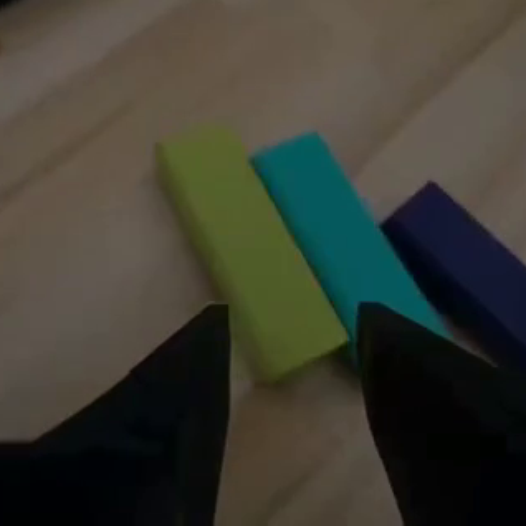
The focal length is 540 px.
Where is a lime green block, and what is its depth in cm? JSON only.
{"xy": [286, 328], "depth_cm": 13.9}
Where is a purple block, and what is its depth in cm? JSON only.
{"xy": [478, 283], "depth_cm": 15.1}
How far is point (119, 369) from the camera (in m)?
0.142
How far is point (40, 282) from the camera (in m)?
0.150
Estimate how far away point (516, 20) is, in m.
0.223
